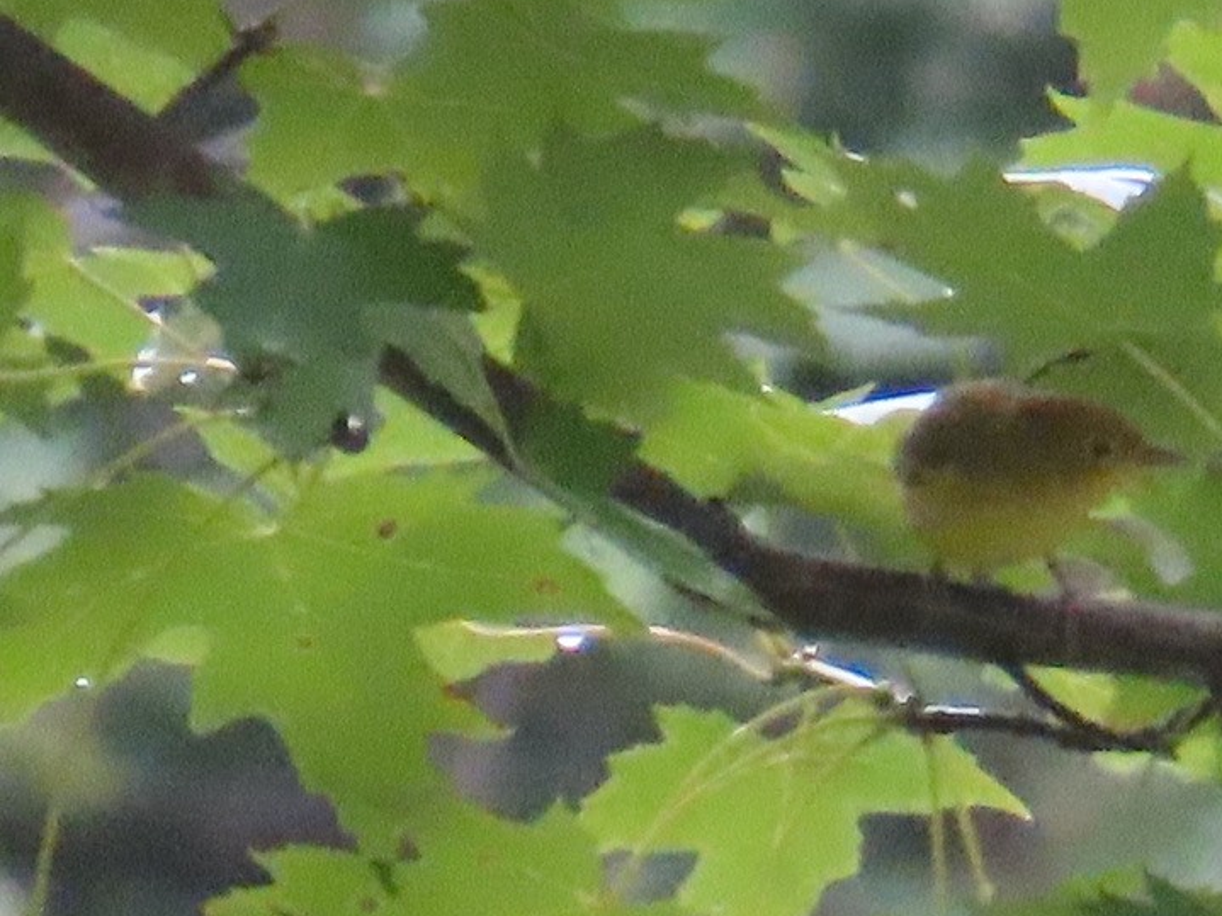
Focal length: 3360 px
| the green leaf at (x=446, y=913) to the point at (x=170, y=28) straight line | 28.5 cm |
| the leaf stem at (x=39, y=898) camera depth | 99.4 cm |
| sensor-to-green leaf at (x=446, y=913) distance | 104.3 cm |
